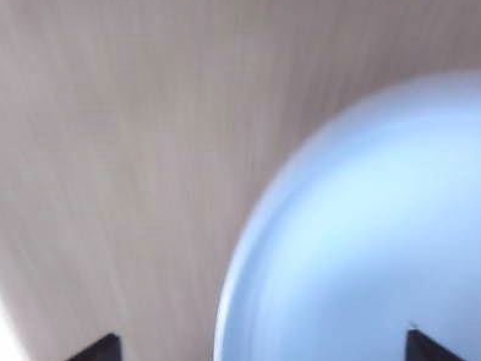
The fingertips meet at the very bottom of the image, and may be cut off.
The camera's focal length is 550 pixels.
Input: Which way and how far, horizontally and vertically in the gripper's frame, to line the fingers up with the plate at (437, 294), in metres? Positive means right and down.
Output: [0.068, 0.035]
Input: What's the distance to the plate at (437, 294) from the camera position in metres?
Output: 0.218
